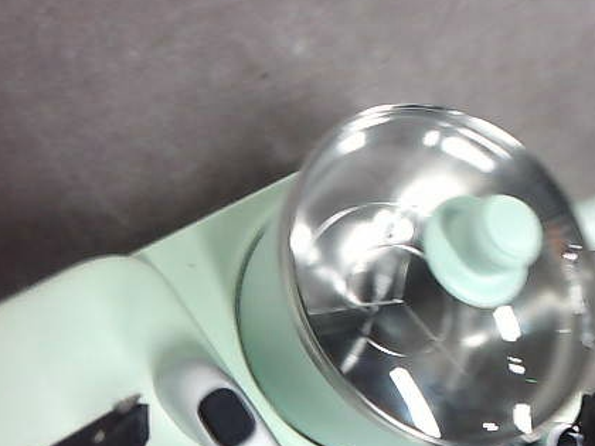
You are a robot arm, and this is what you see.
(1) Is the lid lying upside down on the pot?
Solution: No, the lid is right side up.
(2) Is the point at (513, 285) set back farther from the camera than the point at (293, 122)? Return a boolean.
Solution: false
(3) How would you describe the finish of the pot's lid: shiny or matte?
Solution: Shiny, with bright reflections
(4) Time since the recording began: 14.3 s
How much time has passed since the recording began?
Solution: 14.3 seconds have passed since the recording began.
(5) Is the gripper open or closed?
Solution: The gripper appears to be open, with dark parts seen apart at the lower left and lower right edges.
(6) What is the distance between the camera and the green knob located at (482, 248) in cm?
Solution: 23.9 cm
